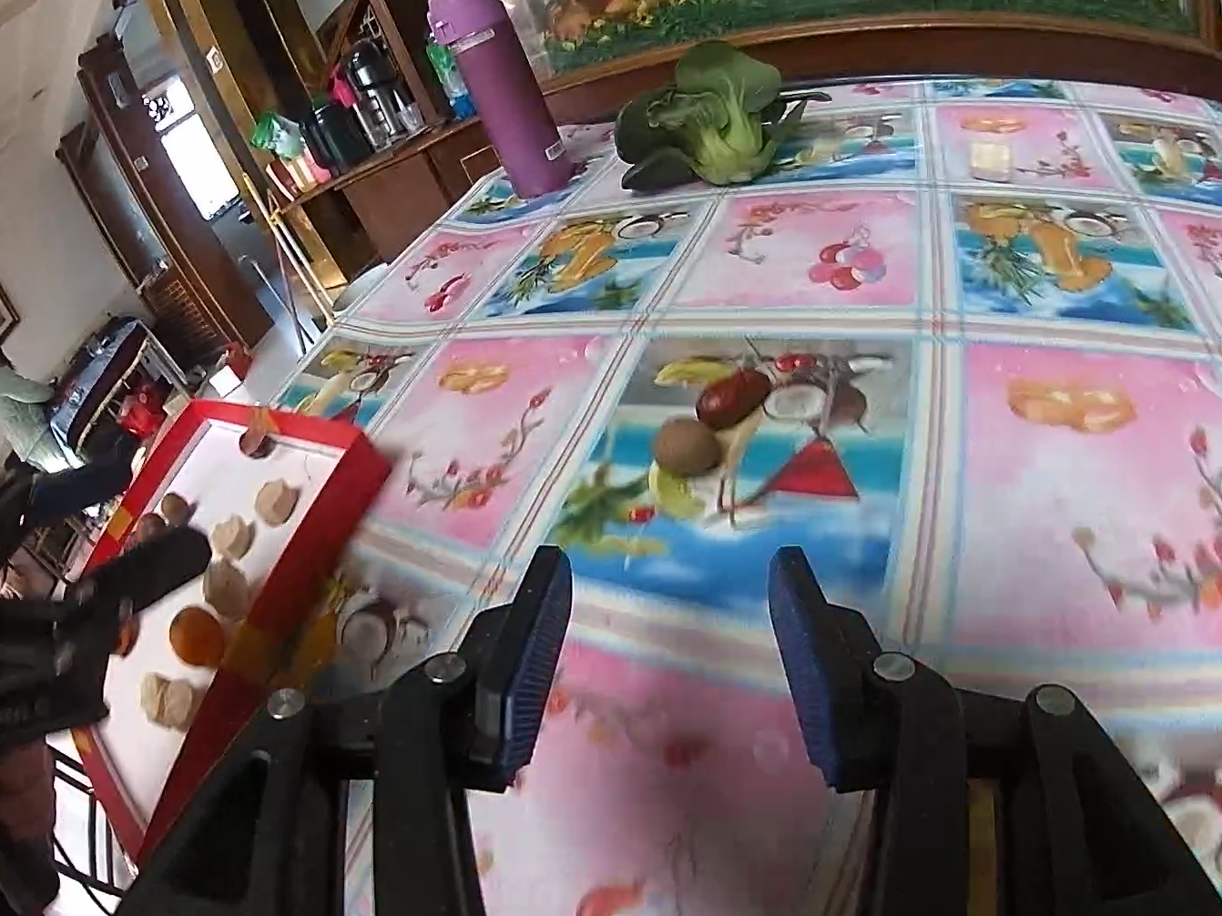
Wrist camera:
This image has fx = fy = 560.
The small round brown fruit at (687, 450) is placed, relative to the purple flask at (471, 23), to the right in this shot.
The small round brown fruit at (687, 450) is the target; the vertical direction the purple flask needs to travel in the image is down.
In terms of distance from the viewer, the purple flask is, compared with the small round brown fruit at (687, 450), farther.
